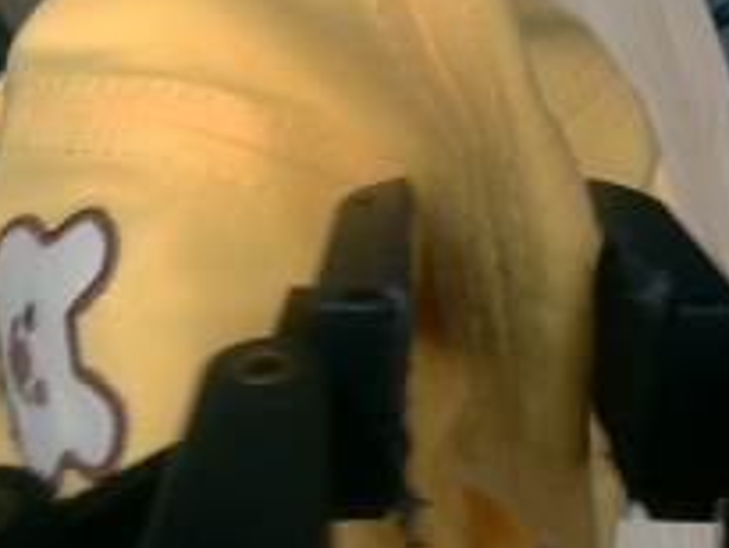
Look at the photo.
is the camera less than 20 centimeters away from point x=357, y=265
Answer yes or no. Yes
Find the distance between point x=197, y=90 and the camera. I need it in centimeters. 11.9 centimeters
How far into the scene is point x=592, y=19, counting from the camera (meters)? 0.448 meters
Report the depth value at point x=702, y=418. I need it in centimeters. 7.7 centimeters
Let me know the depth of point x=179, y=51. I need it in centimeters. 12.1 centimeters
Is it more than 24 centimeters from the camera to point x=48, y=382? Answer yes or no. No
